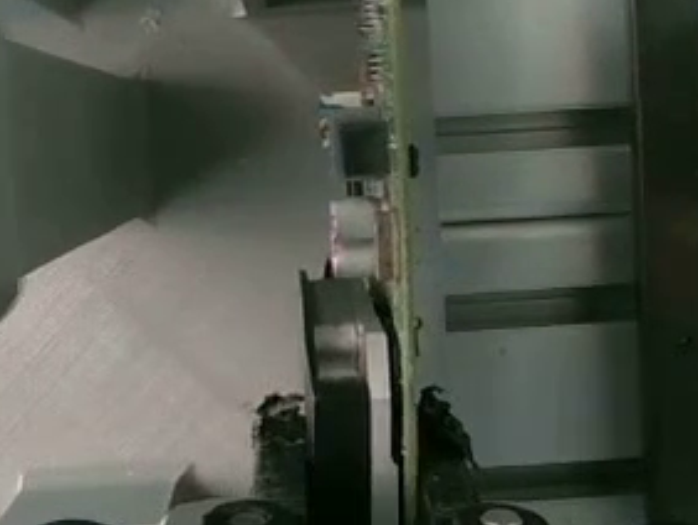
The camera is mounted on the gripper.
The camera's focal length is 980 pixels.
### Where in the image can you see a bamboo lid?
No bamboo lid in view, so I can't say.

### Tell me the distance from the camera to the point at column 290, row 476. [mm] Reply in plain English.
129 millimeters.

